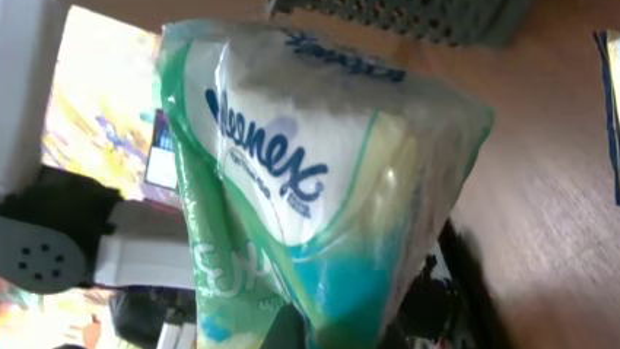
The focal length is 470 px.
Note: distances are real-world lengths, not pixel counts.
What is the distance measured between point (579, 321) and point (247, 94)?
38.5 centimetres

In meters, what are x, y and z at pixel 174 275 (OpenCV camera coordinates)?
(-0.120, 0.089, 0.430)

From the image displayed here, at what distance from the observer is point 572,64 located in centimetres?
44.2

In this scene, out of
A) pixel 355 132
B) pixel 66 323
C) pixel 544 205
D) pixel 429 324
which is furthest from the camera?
pixel 66 323

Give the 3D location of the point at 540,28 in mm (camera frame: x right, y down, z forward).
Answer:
(255, -161, 503)

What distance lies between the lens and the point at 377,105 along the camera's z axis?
0.069 metres

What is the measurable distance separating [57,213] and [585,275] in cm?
42.7

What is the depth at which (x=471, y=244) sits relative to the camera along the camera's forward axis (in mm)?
525

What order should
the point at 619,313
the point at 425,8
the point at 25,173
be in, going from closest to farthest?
the point at 619,313
the point at 25,173
the point at 425,8

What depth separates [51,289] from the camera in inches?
16.16

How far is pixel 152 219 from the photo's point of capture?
16.77 inches

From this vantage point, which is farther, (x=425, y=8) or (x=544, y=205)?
(x=425, y=8)

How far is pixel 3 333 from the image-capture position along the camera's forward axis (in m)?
3.650

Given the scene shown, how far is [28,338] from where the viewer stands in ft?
12.038

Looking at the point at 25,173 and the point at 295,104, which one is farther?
the point at 25,173

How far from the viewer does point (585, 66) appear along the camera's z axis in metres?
0.425

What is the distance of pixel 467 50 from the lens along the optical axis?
650 millimetres

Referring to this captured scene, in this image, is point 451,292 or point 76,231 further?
point 451,292

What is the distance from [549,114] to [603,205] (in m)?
0.121

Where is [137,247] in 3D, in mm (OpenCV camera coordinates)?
(-145, 61, 410)

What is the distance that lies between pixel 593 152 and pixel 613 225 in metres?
0.069

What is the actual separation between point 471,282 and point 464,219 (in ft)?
0.257

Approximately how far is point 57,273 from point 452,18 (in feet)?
1.562
